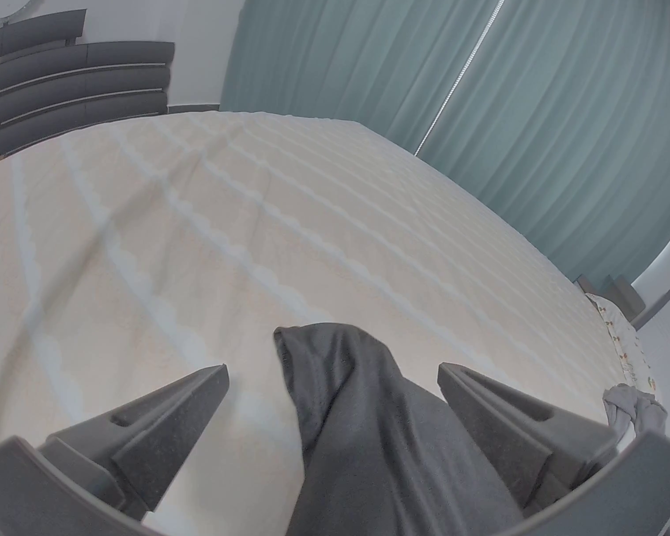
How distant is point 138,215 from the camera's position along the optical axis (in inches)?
6.14

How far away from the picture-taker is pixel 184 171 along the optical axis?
22.0cm

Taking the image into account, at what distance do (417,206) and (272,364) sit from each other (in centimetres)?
40.1

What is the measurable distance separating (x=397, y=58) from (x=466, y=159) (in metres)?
0.647

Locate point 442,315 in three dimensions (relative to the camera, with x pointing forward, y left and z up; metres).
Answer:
(0.229, -0.114, -0.051)

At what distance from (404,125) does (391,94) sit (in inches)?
7.15

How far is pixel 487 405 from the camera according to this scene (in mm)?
59

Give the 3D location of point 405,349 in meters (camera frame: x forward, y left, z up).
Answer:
(0.179, -0.058, -0.067)

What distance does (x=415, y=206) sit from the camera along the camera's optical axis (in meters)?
0.424

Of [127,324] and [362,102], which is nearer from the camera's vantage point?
[127,324]

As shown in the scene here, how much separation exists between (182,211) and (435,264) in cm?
30.2

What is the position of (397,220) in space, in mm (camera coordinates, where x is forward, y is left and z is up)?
(339, -95, 72)

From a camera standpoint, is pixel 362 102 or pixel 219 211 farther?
pixel 362 102

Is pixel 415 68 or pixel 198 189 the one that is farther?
pixel 415 68

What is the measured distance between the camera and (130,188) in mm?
170

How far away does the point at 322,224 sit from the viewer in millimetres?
252

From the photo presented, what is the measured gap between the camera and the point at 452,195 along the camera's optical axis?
65.7cm

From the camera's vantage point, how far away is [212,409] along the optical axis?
0.080 metres

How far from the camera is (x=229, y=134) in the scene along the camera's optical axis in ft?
1.090

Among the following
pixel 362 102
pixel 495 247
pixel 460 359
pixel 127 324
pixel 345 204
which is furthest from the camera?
pixel 362 102

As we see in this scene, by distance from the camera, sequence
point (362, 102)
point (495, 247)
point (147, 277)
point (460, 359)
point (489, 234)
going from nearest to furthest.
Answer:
1. point (147, 277)
2. point (460, 359)
3. point (495, 247)
4. point (489, 234)
5. point (362, 102)

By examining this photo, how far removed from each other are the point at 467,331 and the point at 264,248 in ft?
0.748

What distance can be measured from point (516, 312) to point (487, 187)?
1027mm
